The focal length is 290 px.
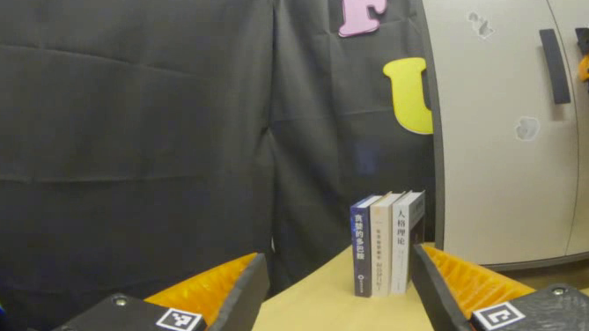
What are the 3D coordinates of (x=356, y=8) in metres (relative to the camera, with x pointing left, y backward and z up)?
(-0.263, -1.061, 0.800)

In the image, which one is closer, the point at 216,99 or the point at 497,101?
the point at 497,101

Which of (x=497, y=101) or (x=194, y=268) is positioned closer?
(x=497, y=101)

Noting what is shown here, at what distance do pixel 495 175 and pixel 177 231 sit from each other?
964 mm

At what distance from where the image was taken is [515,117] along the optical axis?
0.369m

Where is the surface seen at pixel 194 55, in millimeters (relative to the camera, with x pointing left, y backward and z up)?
(401, -957, 454)

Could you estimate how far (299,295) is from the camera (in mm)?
721

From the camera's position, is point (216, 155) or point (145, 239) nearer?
point (145, 239)

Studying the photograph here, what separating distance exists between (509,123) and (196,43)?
3.493 feet

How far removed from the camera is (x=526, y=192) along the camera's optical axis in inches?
14.63

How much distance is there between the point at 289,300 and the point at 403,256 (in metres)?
0.338

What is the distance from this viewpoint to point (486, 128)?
0.406 m

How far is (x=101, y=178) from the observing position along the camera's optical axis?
2.415 feet

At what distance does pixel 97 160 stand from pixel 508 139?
1.041 m

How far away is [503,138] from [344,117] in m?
0.778

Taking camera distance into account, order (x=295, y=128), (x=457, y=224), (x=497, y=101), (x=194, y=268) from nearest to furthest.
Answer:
(x=497, y=101) < (x=457, y=224) < (x=194, y=268) < (x=295, y=128)

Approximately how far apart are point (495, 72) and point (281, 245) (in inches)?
48.19

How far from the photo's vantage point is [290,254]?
1344mm

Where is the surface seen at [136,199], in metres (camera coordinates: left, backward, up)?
(0.524, -0.826, -0.148)

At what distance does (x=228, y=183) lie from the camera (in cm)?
109.7

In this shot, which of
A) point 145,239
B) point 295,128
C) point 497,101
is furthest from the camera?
point 295,128

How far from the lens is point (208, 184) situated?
40.58 inches

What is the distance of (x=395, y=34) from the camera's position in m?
0.984
